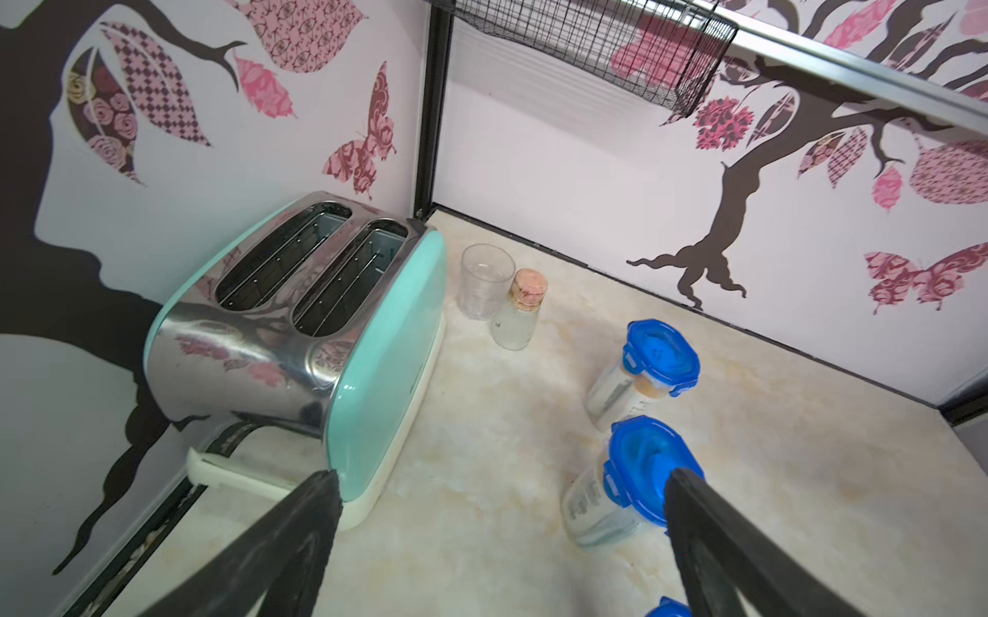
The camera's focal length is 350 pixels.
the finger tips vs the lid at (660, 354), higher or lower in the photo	lower
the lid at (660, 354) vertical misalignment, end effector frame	down: 14.4 cm
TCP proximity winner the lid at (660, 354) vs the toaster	the toaster
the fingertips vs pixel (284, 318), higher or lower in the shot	lower
